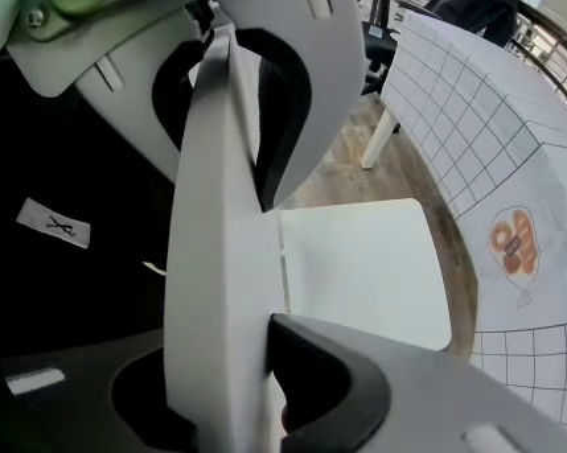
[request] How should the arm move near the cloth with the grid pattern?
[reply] Keep clear so it doesn't snag.
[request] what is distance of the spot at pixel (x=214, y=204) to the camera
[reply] 2.3 in
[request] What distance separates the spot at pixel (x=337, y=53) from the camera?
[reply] 1.8 in
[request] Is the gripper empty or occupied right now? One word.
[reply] Occupied
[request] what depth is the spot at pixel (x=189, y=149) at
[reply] 2.7 in
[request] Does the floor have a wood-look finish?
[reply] Yes, it looks like wood planks.
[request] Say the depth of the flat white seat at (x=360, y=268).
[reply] 18.4 in
